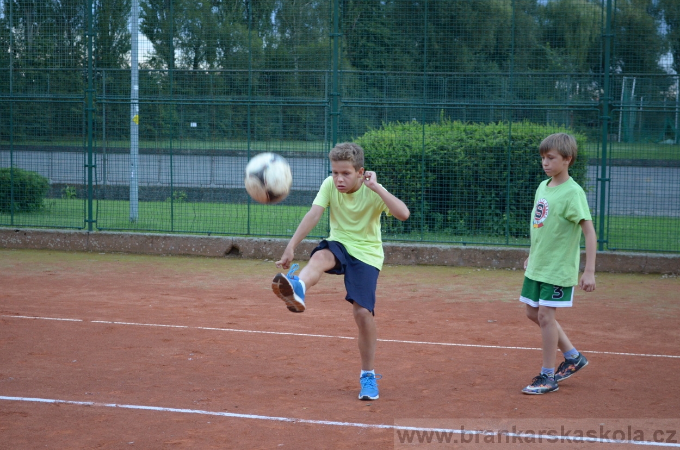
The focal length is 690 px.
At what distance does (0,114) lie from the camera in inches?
467

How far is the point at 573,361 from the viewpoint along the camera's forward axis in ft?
16.5

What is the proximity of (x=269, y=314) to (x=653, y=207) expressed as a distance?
6.24m

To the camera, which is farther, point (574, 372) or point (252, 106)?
point (252, 106)

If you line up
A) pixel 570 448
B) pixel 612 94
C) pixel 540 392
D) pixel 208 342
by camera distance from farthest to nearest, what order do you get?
pixel 612 94 → pixel 208 342 → pixel 540 392 → pixel 570 448

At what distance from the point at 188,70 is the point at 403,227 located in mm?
4365

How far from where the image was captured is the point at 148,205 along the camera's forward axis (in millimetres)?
11703

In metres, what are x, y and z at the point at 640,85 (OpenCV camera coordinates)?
(4.40, -2.05, 10.12)

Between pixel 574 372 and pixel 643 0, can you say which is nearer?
pixel 574 372

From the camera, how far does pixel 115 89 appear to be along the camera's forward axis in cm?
1179

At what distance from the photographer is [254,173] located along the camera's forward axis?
553 cm

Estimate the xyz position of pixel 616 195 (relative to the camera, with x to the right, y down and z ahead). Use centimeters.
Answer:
(410, -43, 1023)

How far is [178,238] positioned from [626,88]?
24.3 ft

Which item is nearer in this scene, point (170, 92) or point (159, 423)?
point (159, 423)

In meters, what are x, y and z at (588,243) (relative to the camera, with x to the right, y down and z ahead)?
(1.67, 0.13, 4.64)

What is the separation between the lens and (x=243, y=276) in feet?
31.7

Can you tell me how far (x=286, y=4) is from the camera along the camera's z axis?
452 inches

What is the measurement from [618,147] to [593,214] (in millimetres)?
1050

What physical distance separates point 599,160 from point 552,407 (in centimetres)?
676

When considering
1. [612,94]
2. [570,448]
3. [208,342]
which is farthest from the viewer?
[612,94]

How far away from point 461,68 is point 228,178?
4.16m

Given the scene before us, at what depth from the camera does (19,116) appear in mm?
11781

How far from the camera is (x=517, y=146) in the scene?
447 inches
